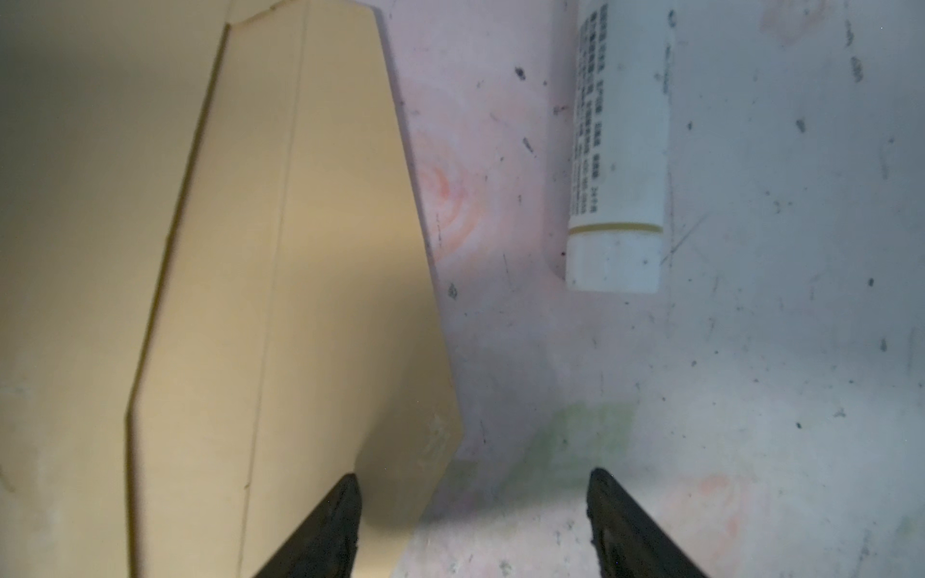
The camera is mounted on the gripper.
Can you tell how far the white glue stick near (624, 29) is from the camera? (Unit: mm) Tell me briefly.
It's roughly 81 mm from the lens.
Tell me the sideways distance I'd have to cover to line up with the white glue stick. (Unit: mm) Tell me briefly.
40 mm right, approximately.
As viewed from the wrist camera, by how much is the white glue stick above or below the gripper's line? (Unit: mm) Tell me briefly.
108 mm up in the wrist view.
